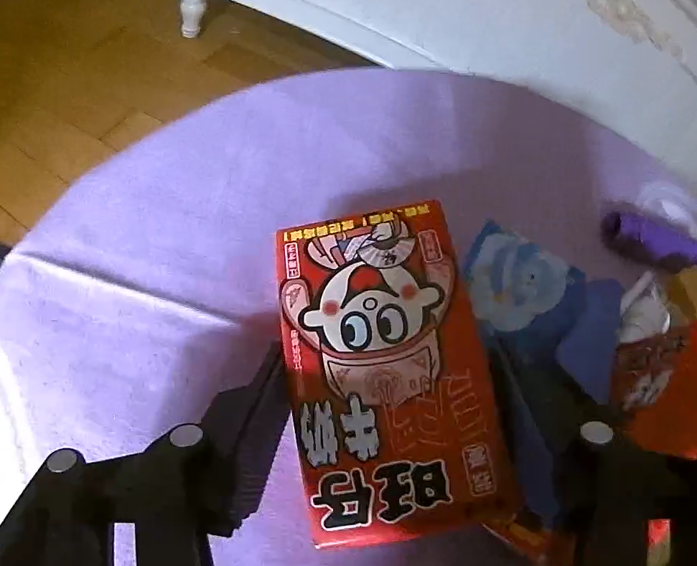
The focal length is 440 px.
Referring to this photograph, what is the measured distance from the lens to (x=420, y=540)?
120 mm

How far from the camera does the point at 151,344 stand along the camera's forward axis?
0.122 meters

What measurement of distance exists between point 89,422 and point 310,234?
8.3cm

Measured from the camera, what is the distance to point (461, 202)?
0.191 meters

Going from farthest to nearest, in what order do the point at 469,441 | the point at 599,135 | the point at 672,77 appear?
the point at 672,77
the point at 599,135
the point at 469,441

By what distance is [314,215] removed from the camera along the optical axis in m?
0.163

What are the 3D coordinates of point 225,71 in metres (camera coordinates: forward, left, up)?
(1.013, 0.329, 0.532)

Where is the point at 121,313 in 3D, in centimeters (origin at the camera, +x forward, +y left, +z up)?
(12.3, 6.9, -1.1)

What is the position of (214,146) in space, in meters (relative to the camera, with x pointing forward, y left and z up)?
(0.163, 0.054, 0.052)

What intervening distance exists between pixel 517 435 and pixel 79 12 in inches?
59.19

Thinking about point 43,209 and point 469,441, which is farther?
point 43,209

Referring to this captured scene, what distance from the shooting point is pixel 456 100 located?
9.04 inches

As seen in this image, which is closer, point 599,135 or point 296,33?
point 599,135

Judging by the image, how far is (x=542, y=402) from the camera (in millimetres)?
84

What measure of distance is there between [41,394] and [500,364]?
0.409 ft

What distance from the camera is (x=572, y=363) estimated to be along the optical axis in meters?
0.122

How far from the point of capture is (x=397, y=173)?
187mm

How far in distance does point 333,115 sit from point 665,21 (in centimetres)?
86.6

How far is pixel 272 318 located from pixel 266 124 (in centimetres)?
8.7

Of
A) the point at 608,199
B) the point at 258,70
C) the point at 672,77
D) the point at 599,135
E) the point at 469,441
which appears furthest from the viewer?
the point at 258,70

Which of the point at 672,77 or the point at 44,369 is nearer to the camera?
the point at 44,369

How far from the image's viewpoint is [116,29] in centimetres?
98.3

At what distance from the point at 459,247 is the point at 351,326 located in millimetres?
89
